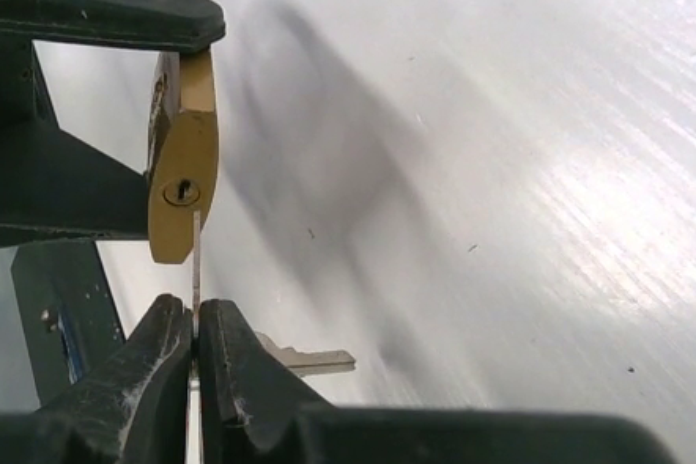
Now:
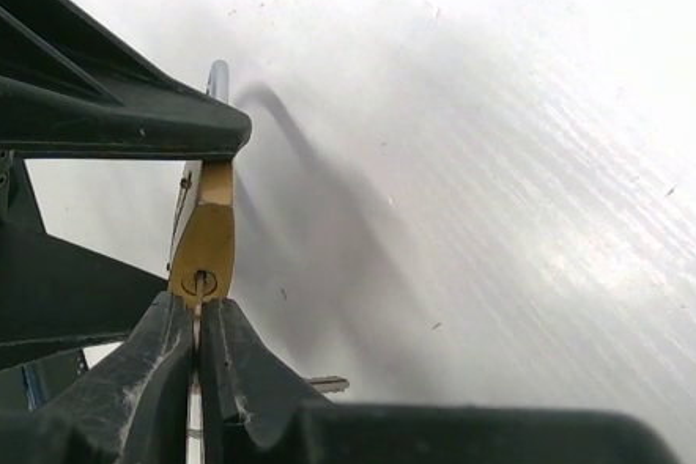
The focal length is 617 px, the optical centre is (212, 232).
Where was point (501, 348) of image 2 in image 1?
[532, 268]
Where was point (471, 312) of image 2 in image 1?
[499, 230]
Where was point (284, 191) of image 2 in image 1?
[300, 116]
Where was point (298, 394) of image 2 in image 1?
on the gripper
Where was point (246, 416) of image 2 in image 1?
on the gripper
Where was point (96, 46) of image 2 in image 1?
moved
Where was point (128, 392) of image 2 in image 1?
on the gripper
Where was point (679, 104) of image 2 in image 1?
out of view
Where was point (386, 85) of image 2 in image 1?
out of view
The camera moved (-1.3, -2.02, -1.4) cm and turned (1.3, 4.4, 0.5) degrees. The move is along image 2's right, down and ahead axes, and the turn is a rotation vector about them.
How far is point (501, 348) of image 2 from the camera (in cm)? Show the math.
Match in image 1: (532, 268)
Lens distortion: small
Corrected for the turn = (532, 268) rotated by (-1.3, -4.4, -0.5) degrees = (475, 278)
Parallax in y = 278 - 348 = -70 px
Pixels from centre = 278 - 232 = 46 px
Depth = (focal length · move down - pixels from centre · move ahead) / parallax = (617 · (-2.02) - 46 · (-1.4)) / (-70) = (-1246.34 - (-64.4)) / (-70) = -1181.94 / (-70) = 16.9 cm
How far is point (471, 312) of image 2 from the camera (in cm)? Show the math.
Match in image 1: (499, 230)
Lens distortion: small
Corrected for the turn = (499, 230) rotated by (-1.3, -4.4, -0.5) degrees = (443, 242)
Parallax in y = 242 - 312 = -70 px
Pixels from centre = 242 - 232 = 10 px
Depth = (focal length · move down - pixels from centre · move ahead) / parallax = (617 · (-2.02) - 10 · (-1.4)) / (-70) = (-1246.34 - (-14)) / (-70) = -1232.34 / (-70) = 17.6 cm
